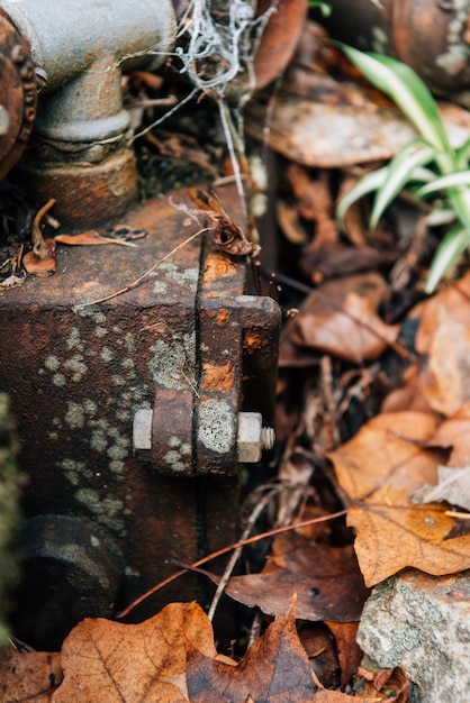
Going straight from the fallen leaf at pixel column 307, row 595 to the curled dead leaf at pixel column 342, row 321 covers 19.2 cm.
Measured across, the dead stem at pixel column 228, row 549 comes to 0.2 cm.
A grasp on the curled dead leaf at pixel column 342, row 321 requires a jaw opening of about 4.8 cm.
